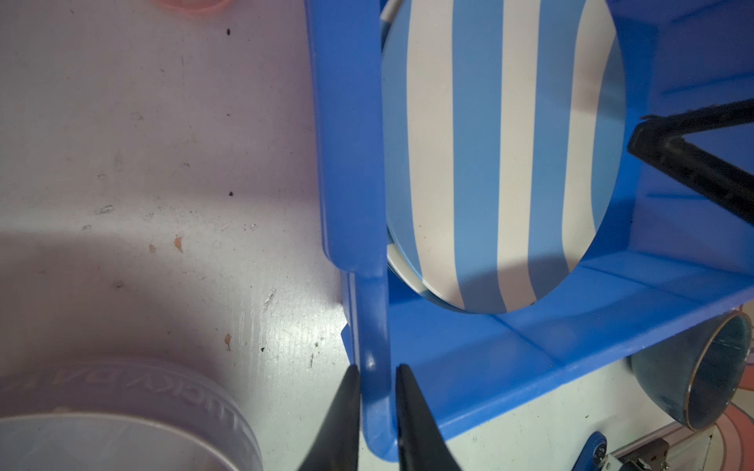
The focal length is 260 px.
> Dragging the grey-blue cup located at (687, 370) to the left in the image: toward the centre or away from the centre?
toward the centre
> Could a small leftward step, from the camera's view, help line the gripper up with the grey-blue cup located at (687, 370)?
no
